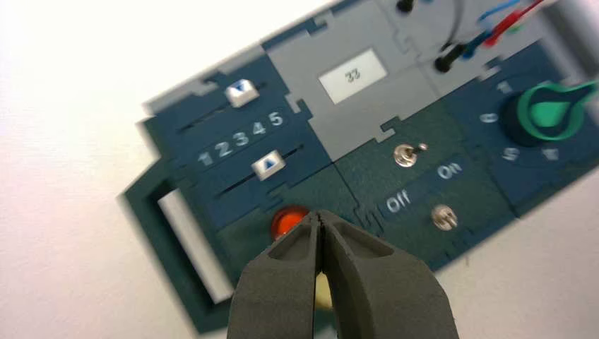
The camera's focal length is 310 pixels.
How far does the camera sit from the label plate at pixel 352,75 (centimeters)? 23.7 centimeters
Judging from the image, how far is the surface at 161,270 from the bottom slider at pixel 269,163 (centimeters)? 10.8 centimeters
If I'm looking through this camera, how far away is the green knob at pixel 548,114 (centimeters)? 21.6 centimeters
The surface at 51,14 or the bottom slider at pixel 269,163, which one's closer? the bottom slider at pixel 269,163
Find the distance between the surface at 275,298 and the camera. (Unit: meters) 0.070 meters
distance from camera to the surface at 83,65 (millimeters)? 316 millimeters
